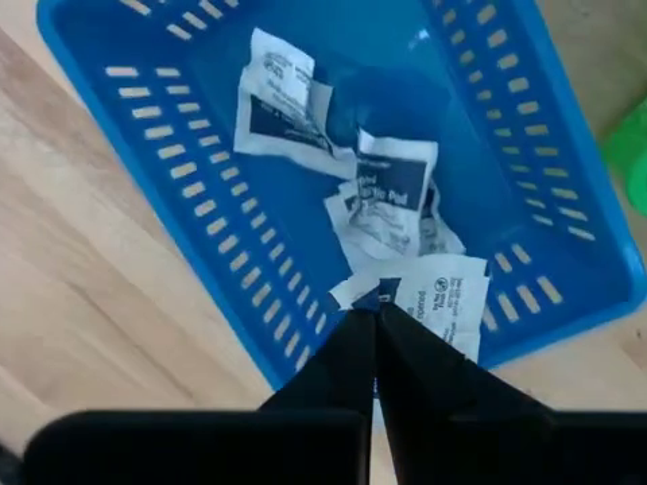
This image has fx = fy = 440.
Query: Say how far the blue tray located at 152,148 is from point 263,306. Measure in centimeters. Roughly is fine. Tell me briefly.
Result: Looks like 6 cm.
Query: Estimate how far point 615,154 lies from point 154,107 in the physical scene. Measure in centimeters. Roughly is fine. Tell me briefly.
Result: approx 14 cm
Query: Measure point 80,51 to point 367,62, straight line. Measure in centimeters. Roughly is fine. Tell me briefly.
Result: Approximately 9 cm.
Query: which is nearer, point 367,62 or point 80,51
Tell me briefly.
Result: I'd say point 80,51.
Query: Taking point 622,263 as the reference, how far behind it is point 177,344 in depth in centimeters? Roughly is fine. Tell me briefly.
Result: Around 9 cm, I think.
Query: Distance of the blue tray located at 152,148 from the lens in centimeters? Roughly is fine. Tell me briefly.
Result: Roughly 13 cm.
